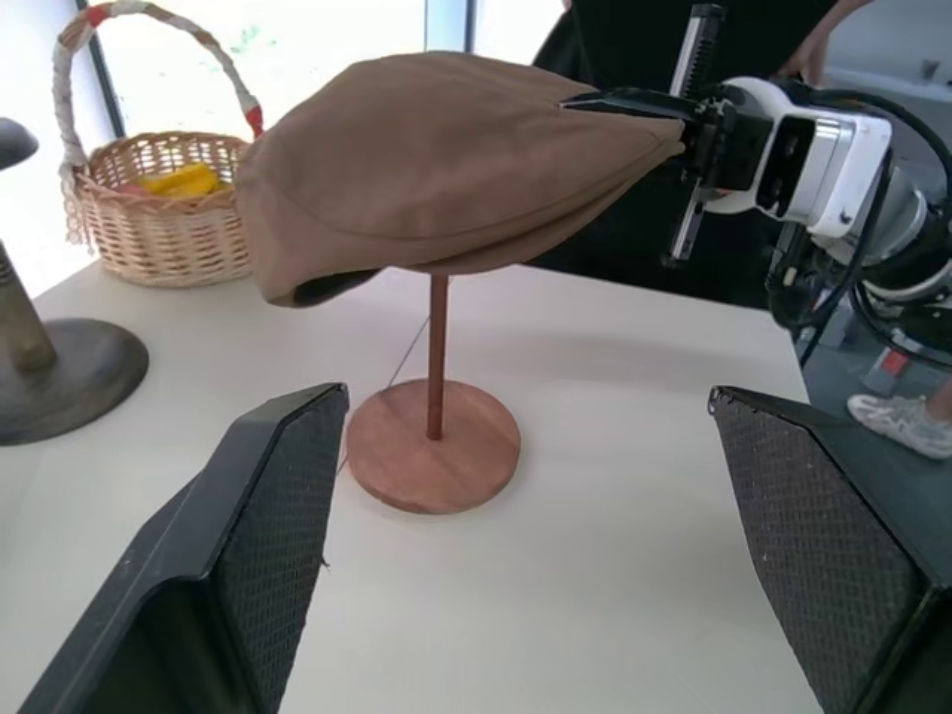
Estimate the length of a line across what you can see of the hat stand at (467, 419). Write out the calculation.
Actual size: about 11.4 cm
Opposite edges: (404, 383), (520, 449)
Size in pixels = sqrt((520 - 404)^2 + (449 - 383)^2) = 133 px
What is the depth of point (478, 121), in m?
0.270
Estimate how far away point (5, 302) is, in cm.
43.1
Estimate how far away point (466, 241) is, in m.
0.267
